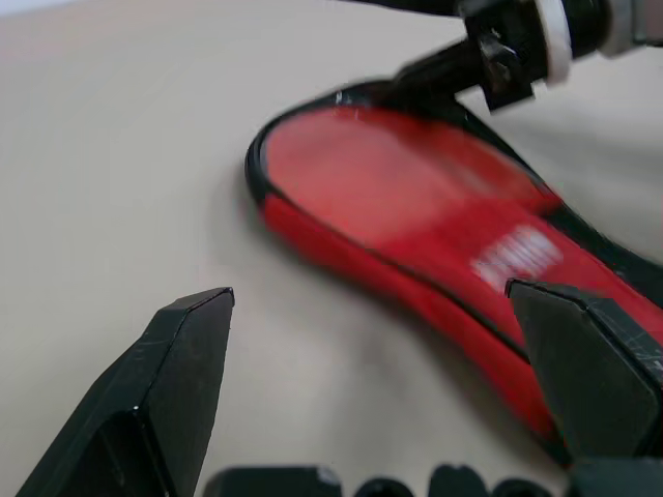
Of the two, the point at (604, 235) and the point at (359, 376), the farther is the point at (604, 235).
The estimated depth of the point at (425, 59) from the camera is 25 centimetres.
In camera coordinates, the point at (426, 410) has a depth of 14 centimetres.
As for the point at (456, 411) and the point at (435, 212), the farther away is the point at (435, 212).
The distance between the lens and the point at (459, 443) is 13 centimetres.
